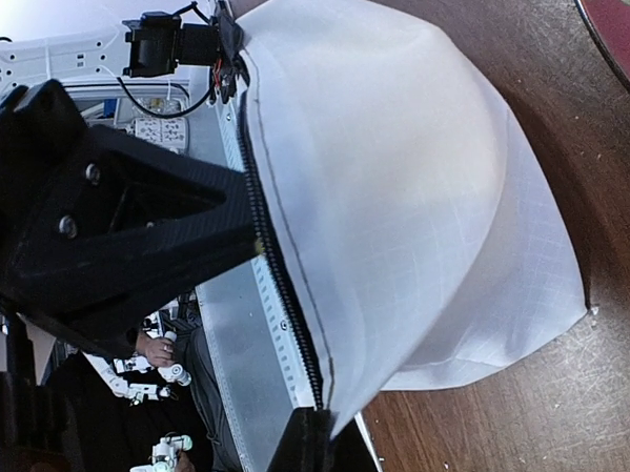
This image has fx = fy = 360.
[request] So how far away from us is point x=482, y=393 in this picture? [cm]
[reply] around 14.7 cm
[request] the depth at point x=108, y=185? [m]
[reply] around 0.104 m
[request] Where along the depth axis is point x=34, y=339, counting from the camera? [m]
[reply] around 0.100 m
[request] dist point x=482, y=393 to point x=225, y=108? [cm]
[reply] around 45.4 cm
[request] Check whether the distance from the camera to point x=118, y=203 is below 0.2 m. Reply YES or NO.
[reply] YES
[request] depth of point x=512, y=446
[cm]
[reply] around 12.9 cm
